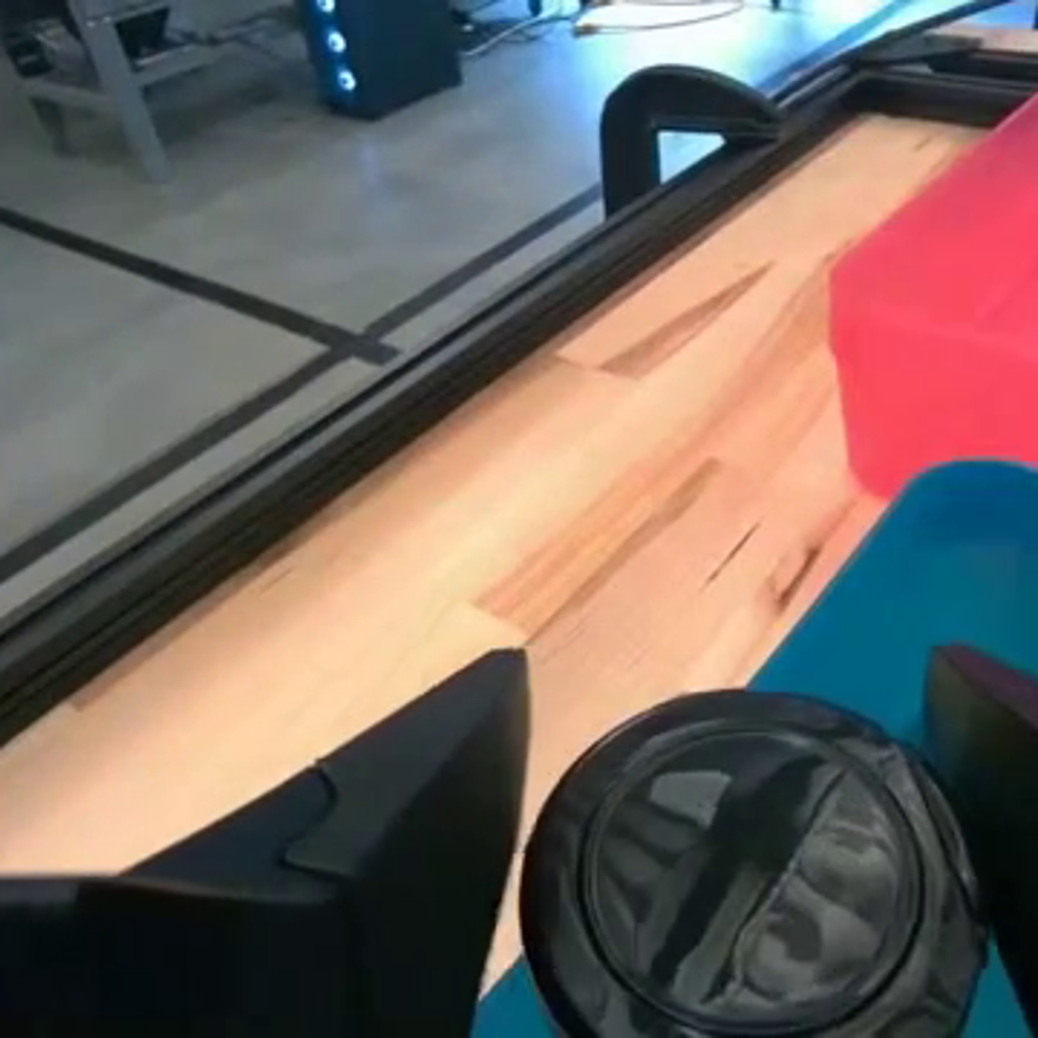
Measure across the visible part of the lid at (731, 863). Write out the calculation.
Real span ≈ 4.2 cm
Opposite edges: (523, 863), (970, 863)
Span in pixels = 970 - 523 = 447 px
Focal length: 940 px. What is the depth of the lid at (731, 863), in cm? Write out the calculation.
Depth = focal length × real span / span in pixels = 940 × 4.2 / 447 = 8.8 cm
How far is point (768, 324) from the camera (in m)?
0.37
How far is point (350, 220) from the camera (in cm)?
258.2
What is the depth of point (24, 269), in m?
2.49
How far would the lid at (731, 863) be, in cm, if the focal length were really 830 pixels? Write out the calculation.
Depth = focal length × real span / span in pixels = 830 × 4.2 / 447 = 7.8 cm
